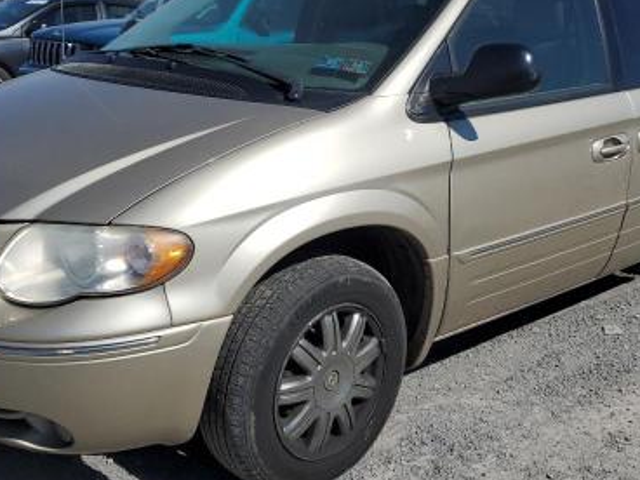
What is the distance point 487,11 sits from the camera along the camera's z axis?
3.46 metres

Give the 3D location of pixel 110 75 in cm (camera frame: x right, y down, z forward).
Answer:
(-79, -62, 355)

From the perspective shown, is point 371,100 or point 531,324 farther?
point 531,324

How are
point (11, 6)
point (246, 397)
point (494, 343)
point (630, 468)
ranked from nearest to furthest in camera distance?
point (246, 397)
point (630, 468)
point (494, 343)
point (11, 6)

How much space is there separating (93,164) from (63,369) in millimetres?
613

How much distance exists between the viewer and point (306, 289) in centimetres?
282

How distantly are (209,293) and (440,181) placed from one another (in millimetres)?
969

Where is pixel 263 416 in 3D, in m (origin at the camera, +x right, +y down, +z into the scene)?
(-0.17, 0.52, 2.82)

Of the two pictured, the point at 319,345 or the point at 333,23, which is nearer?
the point at 319,345

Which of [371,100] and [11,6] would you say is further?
[11,6]

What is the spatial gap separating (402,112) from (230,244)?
822mm

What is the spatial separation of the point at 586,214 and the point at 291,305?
1.58 m

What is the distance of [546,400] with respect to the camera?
12.5 feet

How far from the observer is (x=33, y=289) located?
8.30 ft

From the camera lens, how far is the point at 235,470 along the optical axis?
9.48 ft

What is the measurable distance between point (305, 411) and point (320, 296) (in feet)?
1.25

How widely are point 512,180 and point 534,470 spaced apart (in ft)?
3.34

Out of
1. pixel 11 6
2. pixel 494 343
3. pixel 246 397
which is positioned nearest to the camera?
pixel 246 397

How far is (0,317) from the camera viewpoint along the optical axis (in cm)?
251

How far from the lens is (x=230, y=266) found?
8.66 ft

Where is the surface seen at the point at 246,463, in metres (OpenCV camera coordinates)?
(-0.22, 0.66, 2.85)

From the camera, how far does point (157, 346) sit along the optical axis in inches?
101

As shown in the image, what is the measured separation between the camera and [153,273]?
255 cm
